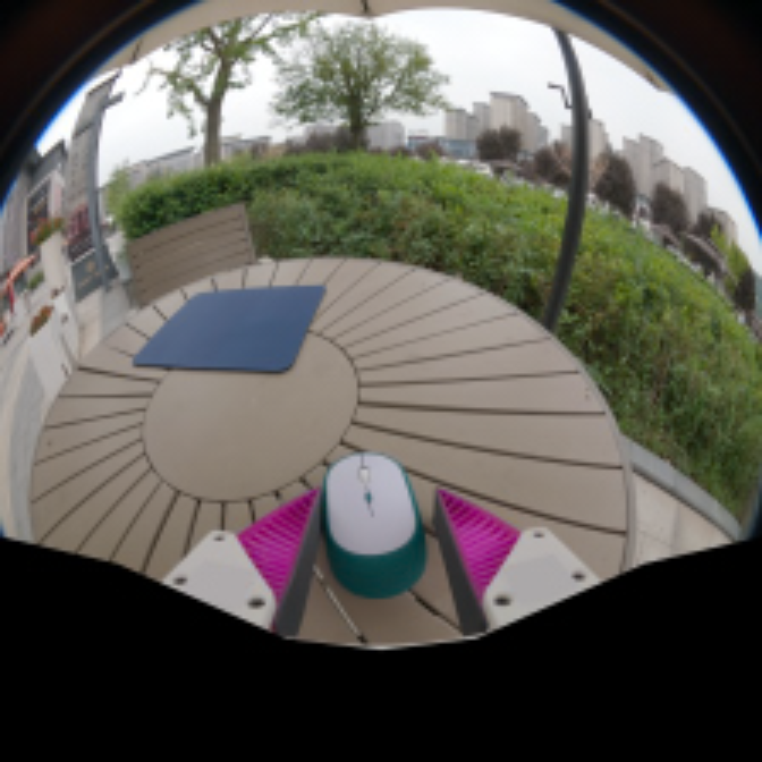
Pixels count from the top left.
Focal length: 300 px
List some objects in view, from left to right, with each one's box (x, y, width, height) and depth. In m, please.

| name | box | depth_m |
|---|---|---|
| brown wooden chair | [126, 204, 129, 102] | 0.750 |
| dark blue mouse pad | [133, 286, 194, 88] | 0.360 |

